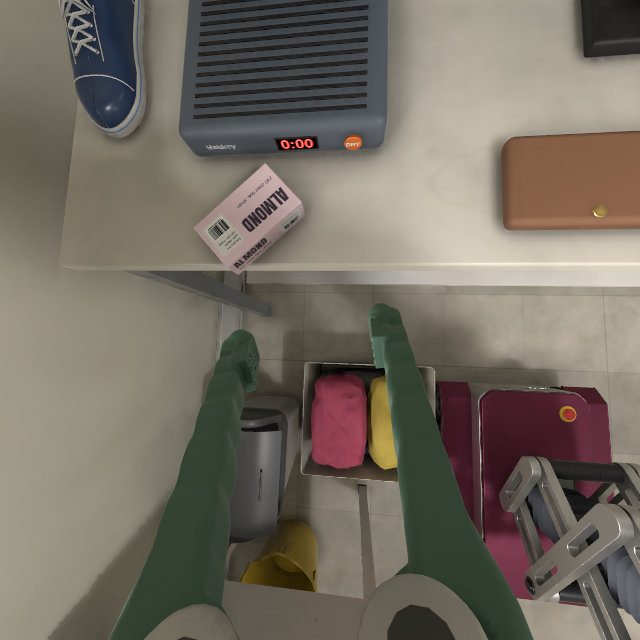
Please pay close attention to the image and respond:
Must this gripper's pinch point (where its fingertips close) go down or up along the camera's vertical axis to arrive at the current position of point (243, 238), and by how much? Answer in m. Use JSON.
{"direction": "up", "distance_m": 0.108}

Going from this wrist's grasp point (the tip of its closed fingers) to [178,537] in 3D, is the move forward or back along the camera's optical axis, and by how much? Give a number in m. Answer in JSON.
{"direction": "back", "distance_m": 0.113}

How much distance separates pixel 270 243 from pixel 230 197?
2.82 inches

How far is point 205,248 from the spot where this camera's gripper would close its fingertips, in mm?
277

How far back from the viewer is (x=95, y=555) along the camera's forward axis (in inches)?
23.05

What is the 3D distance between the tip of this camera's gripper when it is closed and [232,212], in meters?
0.243

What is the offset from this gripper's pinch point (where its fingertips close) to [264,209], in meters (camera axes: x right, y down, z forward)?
(-0.062, -0.143, 0.164)

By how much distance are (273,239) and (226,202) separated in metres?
0.071

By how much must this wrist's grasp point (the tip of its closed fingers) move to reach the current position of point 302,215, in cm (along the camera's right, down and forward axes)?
(-1.8, -14.5, 18.9)

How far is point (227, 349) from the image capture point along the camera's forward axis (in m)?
0.156

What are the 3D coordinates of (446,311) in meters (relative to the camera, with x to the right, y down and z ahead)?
(0.537, -0.036, 1.186)

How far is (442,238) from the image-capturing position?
34.6cm

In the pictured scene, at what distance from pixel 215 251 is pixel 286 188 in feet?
0.377

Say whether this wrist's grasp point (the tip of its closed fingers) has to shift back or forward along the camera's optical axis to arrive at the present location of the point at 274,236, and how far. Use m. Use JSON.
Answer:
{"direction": "forward", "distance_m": 0.182}

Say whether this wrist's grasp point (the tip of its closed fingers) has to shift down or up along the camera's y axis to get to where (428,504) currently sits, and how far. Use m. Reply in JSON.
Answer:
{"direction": "down", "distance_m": 0.028}

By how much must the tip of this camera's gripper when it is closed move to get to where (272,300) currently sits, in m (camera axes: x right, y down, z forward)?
(-0.212, -0.099, 1.101)

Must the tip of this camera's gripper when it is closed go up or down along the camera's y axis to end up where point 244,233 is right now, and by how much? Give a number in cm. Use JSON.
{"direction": "up", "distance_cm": 11.4}

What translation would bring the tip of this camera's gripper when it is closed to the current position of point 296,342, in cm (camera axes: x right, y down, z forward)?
(-10.0, 9.0, 107.1)

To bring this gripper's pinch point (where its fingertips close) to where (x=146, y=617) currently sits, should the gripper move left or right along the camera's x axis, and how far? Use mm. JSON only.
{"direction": "left", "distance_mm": 25}

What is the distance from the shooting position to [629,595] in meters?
0.502
